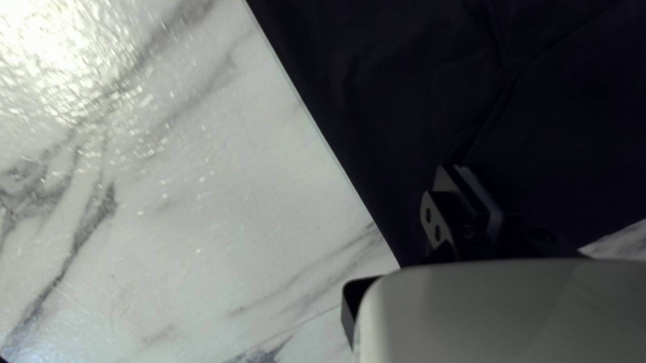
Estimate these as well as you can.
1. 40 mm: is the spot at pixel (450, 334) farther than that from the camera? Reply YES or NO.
YES
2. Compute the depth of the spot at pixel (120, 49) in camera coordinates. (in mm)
206 mm
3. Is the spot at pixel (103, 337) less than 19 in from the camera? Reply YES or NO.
YES
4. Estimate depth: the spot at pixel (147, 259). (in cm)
25.9 cm
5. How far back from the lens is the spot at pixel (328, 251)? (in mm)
274 mm
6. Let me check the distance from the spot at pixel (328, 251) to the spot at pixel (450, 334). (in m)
0.210 m
